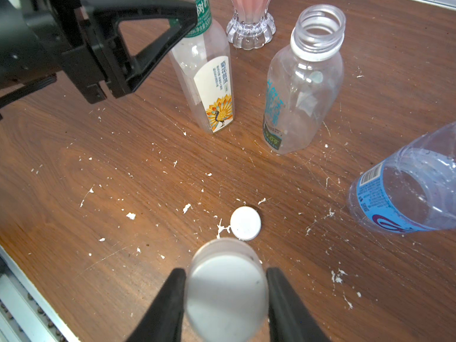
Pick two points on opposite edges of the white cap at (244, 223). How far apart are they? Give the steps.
Actual span ≈ 4.1 cm
Opposite edges: (230, 223), (261, 223)
Apparent span = 261 − 230 = 31 px
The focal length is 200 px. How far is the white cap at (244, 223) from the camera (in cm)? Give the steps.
Distance from the camera = focal length × actual span ÷ apparent span = 200 × 4.1 ÷ 31 = 26.5 cm
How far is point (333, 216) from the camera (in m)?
0.264
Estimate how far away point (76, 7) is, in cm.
13.3
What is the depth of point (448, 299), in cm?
22.1
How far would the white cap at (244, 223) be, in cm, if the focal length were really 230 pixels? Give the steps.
Distance from the camera = focal length × actual span ÷ apparent span = 230 × 4.1 ÷ 31 = 30.4 cm
